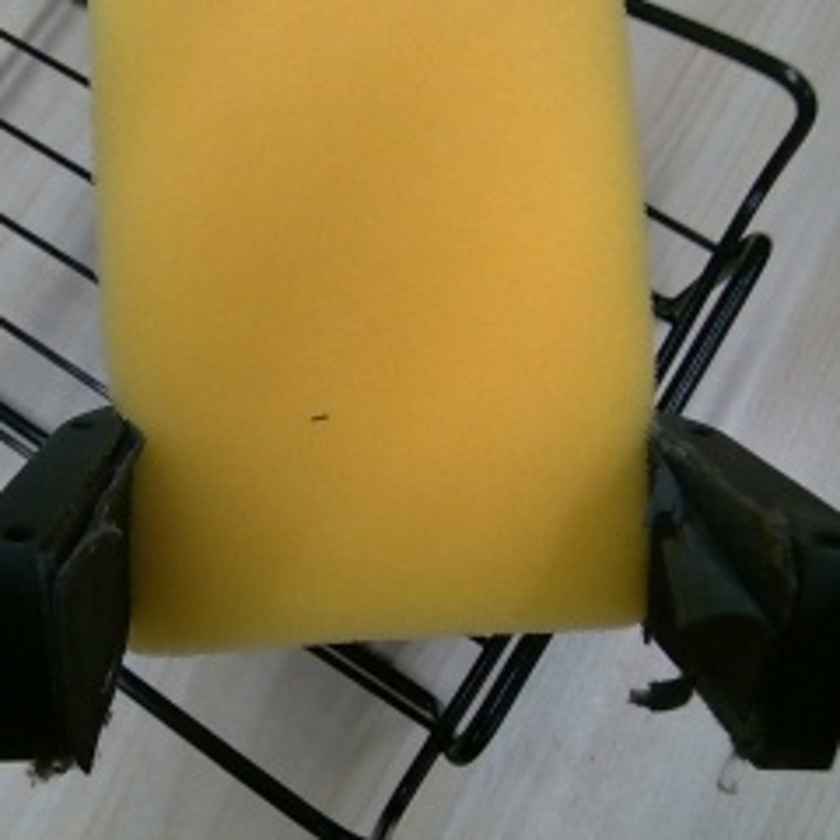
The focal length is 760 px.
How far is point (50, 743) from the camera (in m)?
0.071
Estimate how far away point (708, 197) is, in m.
0.184
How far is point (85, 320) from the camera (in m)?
0.188
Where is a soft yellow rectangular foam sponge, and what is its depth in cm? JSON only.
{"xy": [369, 180], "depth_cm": 9.2}
